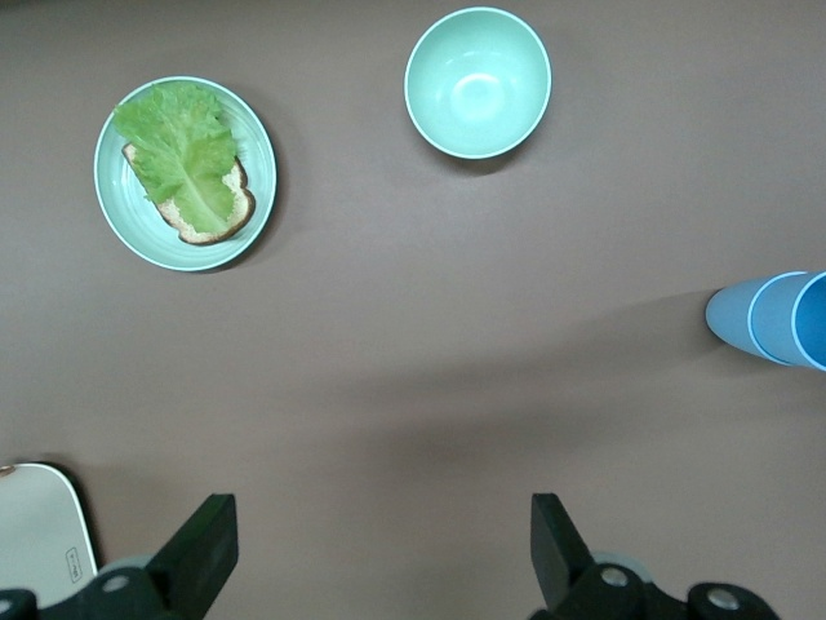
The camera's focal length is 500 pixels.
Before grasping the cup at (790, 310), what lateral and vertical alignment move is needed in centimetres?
right by 29.2 centimetres, up by 4.7 centimetres
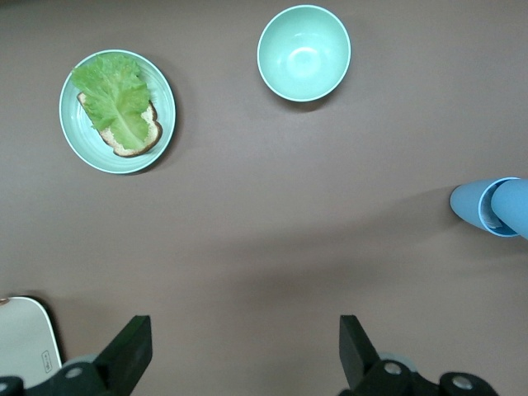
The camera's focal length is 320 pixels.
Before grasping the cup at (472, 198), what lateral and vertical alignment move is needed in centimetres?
right by 29.7 centimetres, up by 4.2 centimetres
